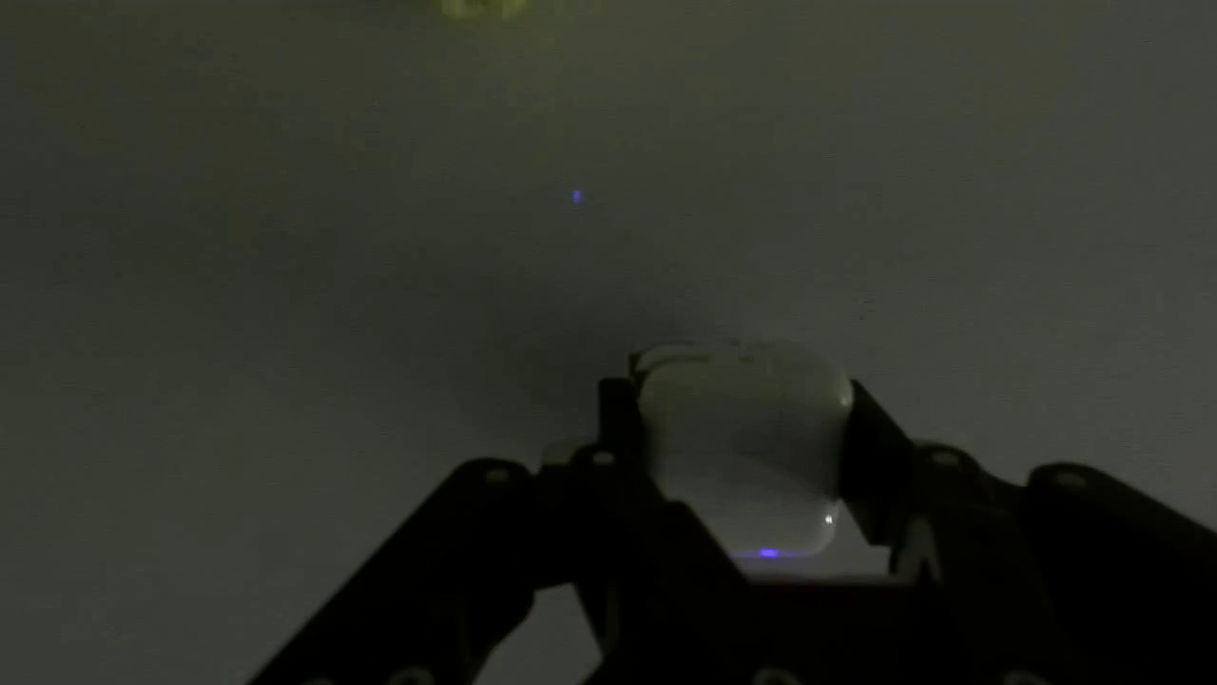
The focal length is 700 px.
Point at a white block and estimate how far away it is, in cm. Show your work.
Position in the image: (745, 485)
Edges: (743, 342), (754, 559)
Size in the image = √((754 − 743)² + (559 − 342)²) = 217 px
Actual size ≈ 4.8 cm
Depth = focal length × actual size / size in the image = 700 × 4.8 / 217 = 15.5 cm
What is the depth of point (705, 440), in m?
0.148
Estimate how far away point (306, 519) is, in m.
0.203
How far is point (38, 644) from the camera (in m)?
0.214
